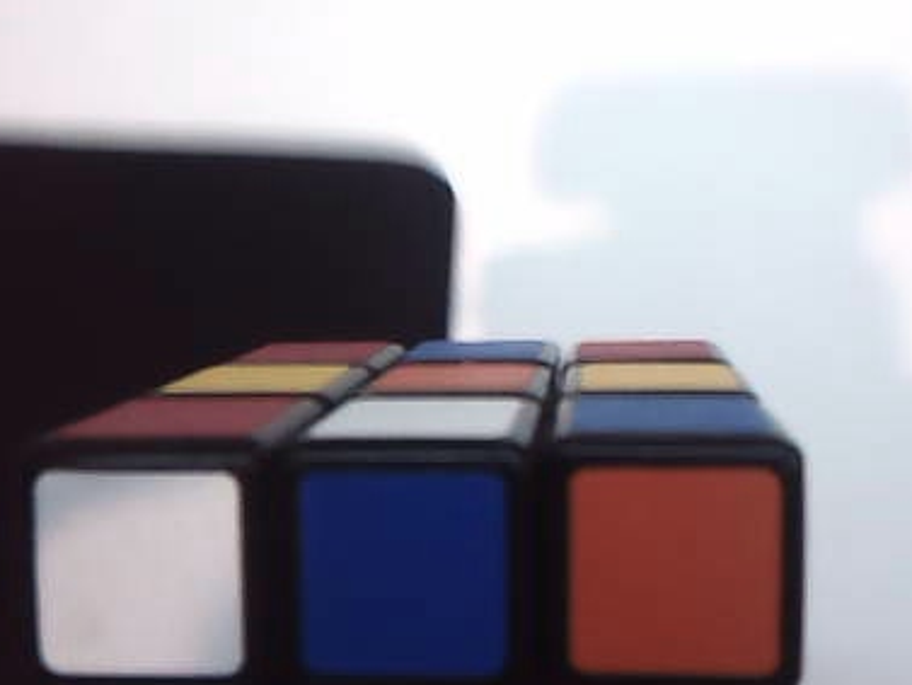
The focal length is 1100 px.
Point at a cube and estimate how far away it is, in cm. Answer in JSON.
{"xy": [673, 490], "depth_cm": 7.8}
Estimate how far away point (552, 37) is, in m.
0.26
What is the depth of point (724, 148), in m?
0.25
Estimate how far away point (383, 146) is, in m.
0.26
